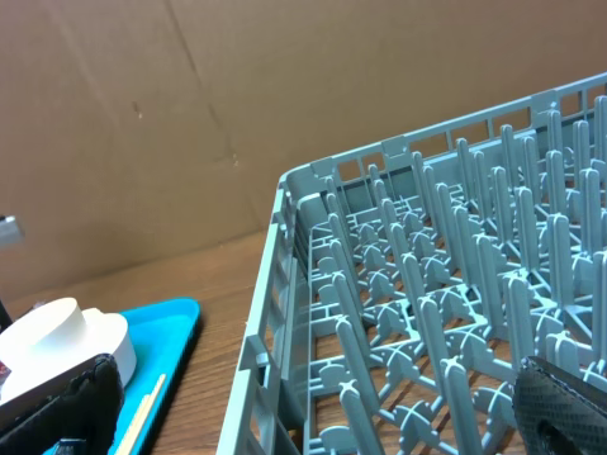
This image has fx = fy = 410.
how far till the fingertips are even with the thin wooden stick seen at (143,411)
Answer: 18.7 cm
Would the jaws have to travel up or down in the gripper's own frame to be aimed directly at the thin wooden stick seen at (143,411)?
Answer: down
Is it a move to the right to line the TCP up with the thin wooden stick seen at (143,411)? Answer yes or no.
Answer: no
